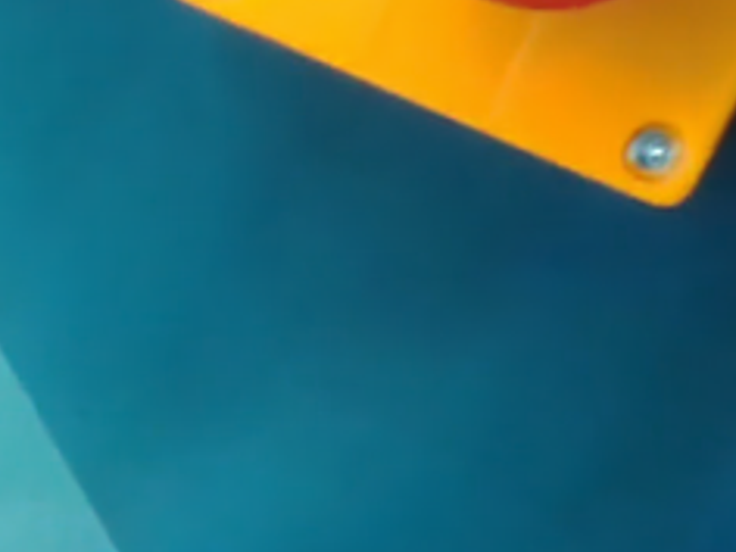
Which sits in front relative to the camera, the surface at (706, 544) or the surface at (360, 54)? the surface at (360, 54)
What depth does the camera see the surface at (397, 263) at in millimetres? 265 mm
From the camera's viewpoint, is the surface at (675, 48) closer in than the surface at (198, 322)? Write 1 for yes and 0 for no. 1
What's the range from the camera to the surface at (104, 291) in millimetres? 265 mm
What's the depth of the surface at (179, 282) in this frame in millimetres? 265 mm
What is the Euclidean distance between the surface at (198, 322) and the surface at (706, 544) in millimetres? 108 mm
